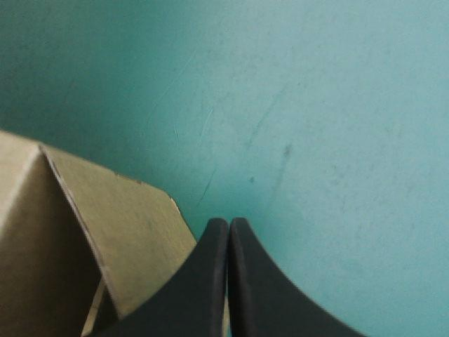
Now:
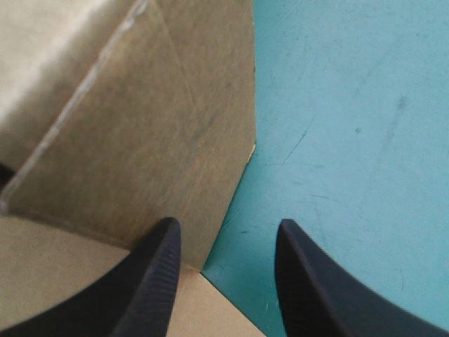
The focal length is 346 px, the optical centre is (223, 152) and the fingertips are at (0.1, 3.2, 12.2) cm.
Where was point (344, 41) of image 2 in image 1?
[236, 93]
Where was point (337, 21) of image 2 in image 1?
[229, 74]
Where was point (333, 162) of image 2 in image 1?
[234, 210]
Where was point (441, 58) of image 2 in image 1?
[320, 105]
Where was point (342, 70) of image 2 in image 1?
[236, 123]
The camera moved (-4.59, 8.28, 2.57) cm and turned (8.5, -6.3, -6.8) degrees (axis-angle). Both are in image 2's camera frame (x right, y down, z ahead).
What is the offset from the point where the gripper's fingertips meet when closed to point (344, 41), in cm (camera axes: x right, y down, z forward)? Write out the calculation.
Same point in image 1: (236, 93)
Lens distortion: small
Without the rotation = (236, 93) rotated by (-8.5, 6.3, 6.8) degrees = (278, 149)
Disparity in y = 149 − 41 = 108 px
Pixels from centre = 149 − 152 = -3 px
Depth = (focal length × move down − pixels from centre × move ahead) ÷ disparity = (346 × 8.28 − (-3) × 2.57) ÷ 108 = (2864.88 − (-7.71)) ÷ 108 = 2872.59 ÷ 108 = 26.6 cm
Right of the camera = (x − centre x) × depth ÷ focal length = (344 − 223) × 26.6 ÷ 346 = 9.3 cm
Down from the camera = (y − centre y) × depth ÷ focal length = (41 − 152) × 26.6 ÷ 346 = -8.5 cm
From the fingertips = (right, down, depth) − fingertips = (9.3, -8.5, 26.6) − (0.1, 3.2, 12.2) = (9.2, -11.7, 14.4) cm
Between the fingers? no
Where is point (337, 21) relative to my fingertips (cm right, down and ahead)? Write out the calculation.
Same point in image 1: (229, 74)
Lens distortion: small
Without the rotation = (229, 74) rotated by (-8.5, 6.3, 6.8) degrees = (273, 130)
Disparity in y = 130 − 21 = 109 px
Pixels from centre = 130 − 152 = -22 px
Depth = (focal length × move down − pixels from centre × move ahead) ÷ disparity = (346 × 8.28 − (-22) × 2.57) ÷ 109 = (2864.88 − (-56.54)) ÷ 109 = 2921.42 ÷ 109 = 26.8 cm
Right of the camera ≈ 8.7 cm
Down from the camera ≈ -10.0 cm
From the fingertips = (right, down, depth) − fingertips = (8.7, -10.0, 26.8) − (0.1, 3.2, 12.2) = (8.6, -13.2, 14.6) cm
Between the fingers? no
